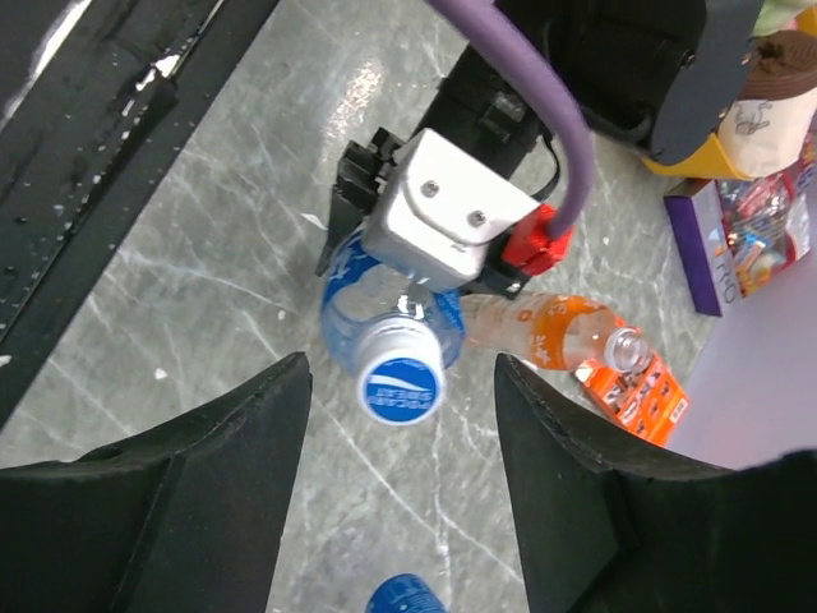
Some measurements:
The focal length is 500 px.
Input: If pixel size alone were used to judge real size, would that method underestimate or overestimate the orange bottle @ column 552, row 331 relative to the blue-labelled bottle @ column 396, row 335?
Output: underestimate
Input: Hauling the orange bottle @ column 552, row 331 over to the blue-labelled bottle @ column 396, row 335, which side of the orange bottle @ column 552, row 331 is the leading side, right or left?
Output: left
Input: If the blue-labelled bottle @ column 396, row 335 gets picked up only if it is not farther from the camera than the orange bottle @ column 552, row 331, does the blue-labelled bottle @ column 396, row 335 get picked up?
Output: yes
